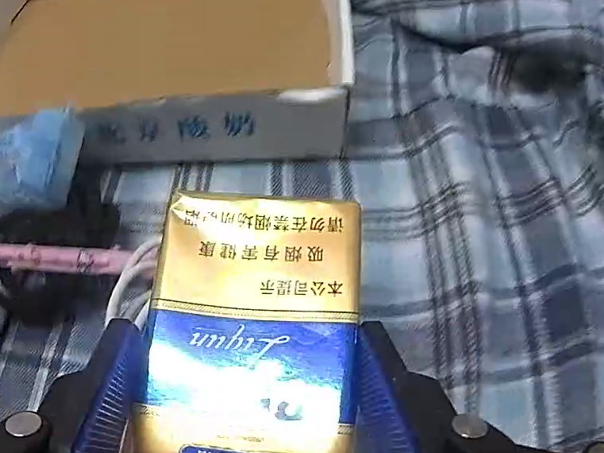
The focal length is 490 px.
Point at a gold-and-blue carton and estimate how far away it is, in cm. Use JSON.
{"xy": [240, 429], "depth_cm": 10.3}
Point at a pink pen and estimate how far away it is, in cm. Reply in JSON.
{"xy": [19, 257], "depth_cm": 15.1}
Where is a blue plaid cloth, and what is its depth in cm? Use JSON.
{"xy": [575, 257], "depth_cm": 15.2}
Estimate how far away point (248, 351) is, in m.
0.111
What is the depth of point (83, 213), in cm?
17.2
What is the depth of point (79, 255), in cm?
16.1
